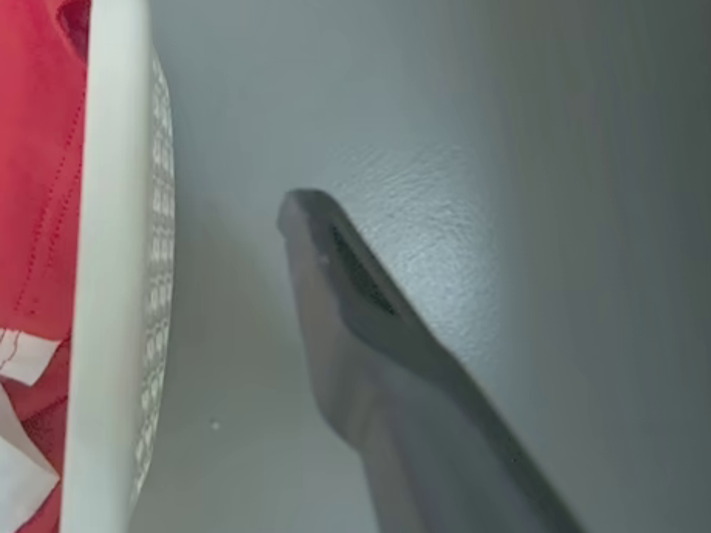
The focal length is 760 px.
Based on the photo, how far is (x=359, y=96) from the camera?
0.291 meters

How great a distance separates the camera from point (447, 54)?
293mm

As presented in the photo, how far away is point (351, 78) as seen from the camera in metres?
0.289

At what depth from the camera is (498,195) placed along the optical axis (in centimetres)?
29.7

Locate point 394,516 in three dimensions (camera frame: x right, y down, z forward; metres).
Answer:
(0.003, 0.024, 0.081)

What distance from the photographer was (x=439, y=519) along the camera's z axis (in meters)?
0.075

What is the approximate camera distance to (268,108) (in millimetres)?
281

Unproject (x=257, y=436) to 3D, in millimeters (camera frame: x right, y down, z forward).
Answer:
(-36, 63, 296)

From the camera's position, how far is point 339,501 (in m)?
0.306

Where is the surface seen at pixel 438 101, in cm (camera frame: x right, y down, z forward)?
(3.0, -6.1, 29.5)

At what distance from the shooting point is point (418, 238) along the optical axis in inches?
11.61

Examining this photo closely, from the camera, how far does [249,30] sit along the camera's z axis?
271 millimetres
